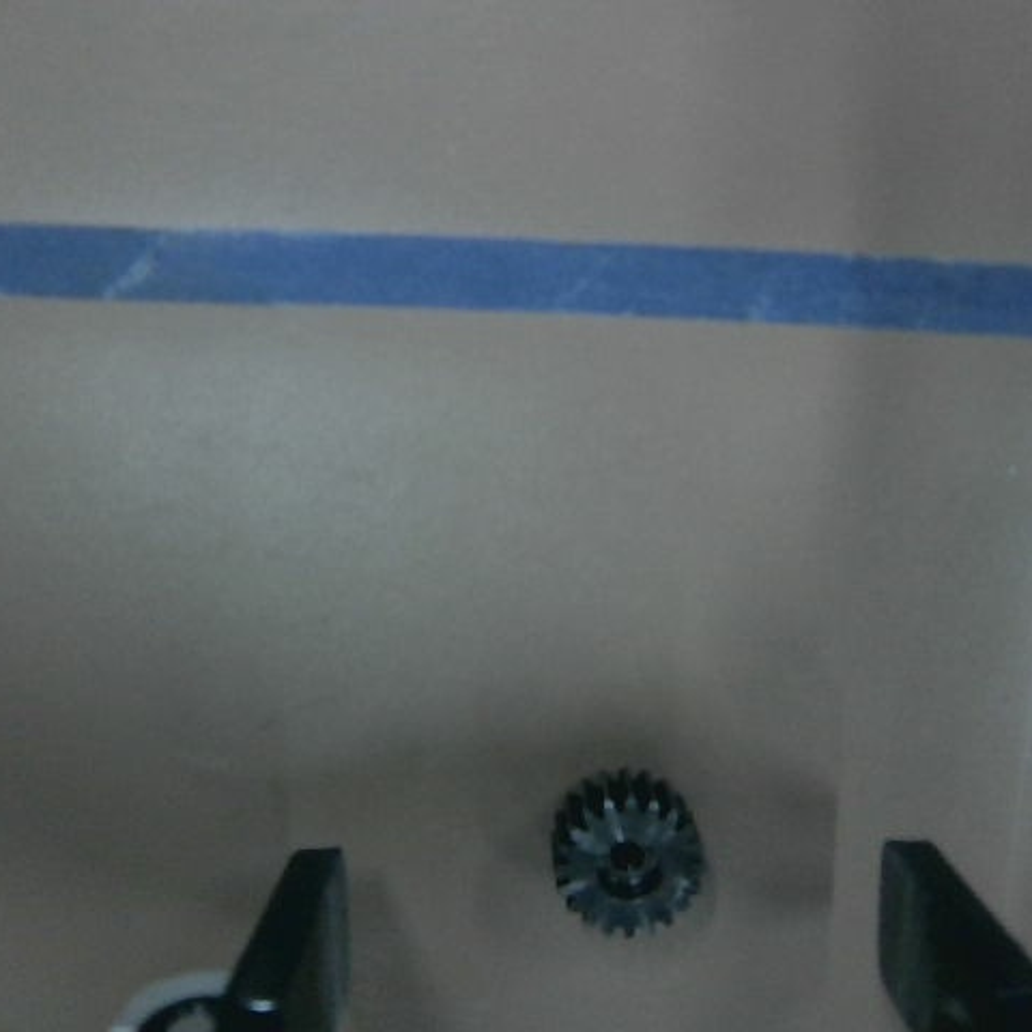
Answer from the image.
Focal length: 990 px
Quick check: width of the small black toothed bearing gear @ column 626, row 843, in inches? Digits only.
0.9

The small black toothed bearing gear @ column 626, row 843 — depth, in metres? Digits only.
0.153

